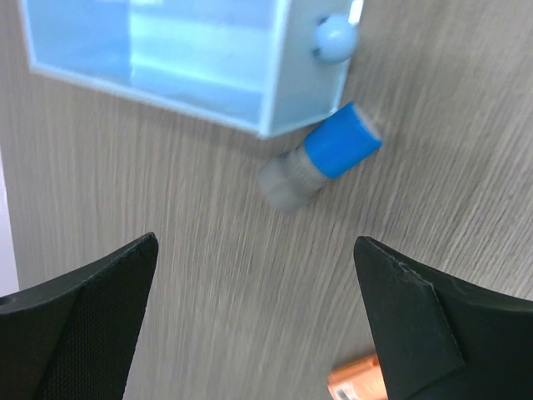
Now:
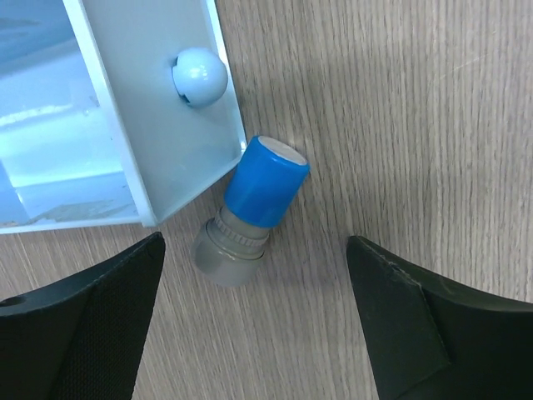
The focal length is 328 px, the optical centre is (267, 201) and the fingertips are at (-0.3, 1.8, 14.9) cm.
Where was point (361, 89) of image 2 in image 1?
[454, 99]
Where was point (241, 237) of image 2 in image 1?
[305, 176]
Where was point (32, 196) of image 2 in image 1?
[146, 75]
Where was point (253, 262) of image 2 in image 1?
[304, 197]
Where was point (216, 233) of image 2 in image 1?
[287, 165]
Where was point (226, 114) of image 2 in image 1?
[335, 75]
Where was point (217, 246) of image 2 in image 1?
[284, 175]
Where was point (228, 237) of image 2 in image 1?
[295, 172]
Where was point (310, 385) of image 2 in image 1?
[298, 314]
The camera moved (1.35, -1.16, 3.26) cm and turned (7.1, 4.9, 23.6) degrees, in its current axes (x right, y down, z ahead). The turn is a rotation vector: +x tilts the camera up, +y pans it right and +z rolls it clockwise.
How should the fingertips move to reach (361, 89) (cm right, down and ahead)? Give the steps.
Match in image 1: (454, 99)
Lens distortion: small
Without the rotation = (454, 99) rotated by (-7.1, -4.9, -23.6) degrees = (369, 89)
Shift in x = 369 - 361 = 8 px, too small to triangulate
Depth ≈ 13.1 cm
Right of the camera = (x - centre x) · depth / focal length = (361 - 267) · 13.1 / 328 = 3.8 cm
Down from the camera = (y - centre y) · depth / focal length = (89 - 201) · 13.1 / 328 = -4.5 cm
Offset = (right, down, depth) - fingertips = (3.8, -4.5, 13.1) - (-0.3, 1.8, 14.9) = (4.1, -6.3, -1.8) cm
Would the fingertips close on that exact spot? no
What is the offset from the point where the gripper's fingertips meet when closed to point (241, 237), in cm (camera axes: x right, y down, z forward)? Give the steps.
Match in image 1: (305, 176)
Lens distortion: small
Without the rotation = (305, 176) rotated by (-7.1, -4.9, -23.6) degrees = (273, 208)
Shift in x = 273 - 241 = 32 px
Pixels from centre = 273 - 267 = 6 px
Depth = (focal length · move right - pixels from centre · move ahead) / shift = (328 · 1.35 - 6 · 3.26) / 32 = (442.8 - 19.56) / 32 = 423.24 / 32 = 13.2 cm
Right of the camera = (x - centre x) · depth / focal length = (241 - 267) · 13.2 / 328 = -1.0 cm
Down from the camera = (y - centre y) · depth / focal length = (237 - 201) · 13.2 / 328 = 1.4 cm
Offset = (right, down, depth) - fingertips = (-1.0, 1.4, 13.2) - (-0.3, 1.8, 14.9) = (-0.7, -0.4, -1.7) cm
Would the fingertips close on that exact spot? maybe
